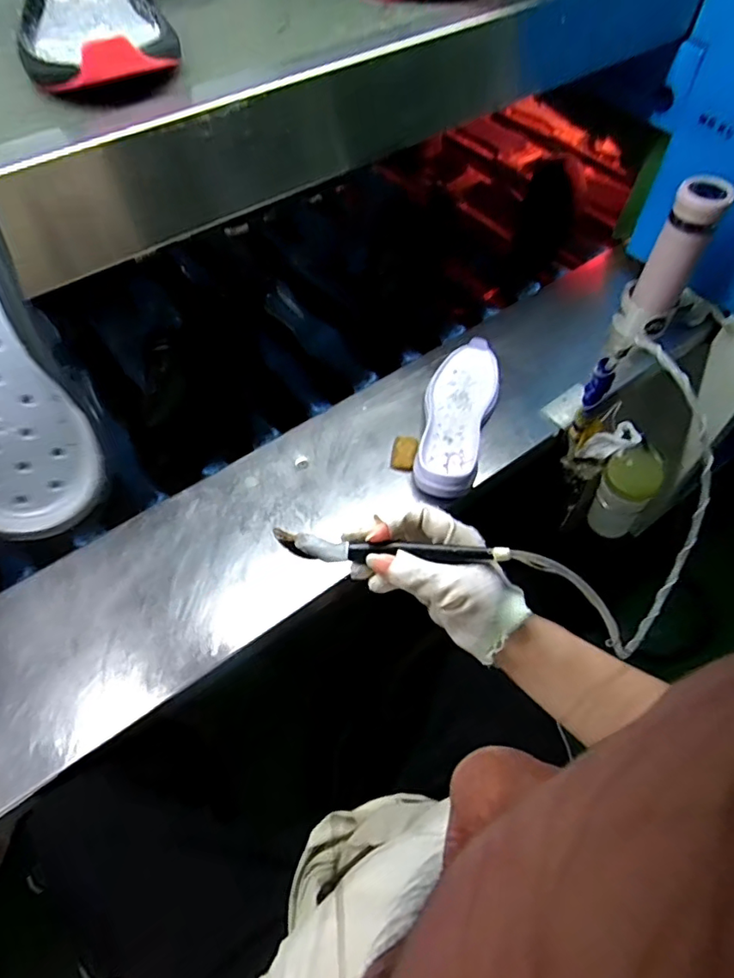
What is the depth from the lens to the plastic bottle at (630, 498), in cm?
85.5
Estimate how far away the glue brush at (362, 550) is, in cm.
39.2
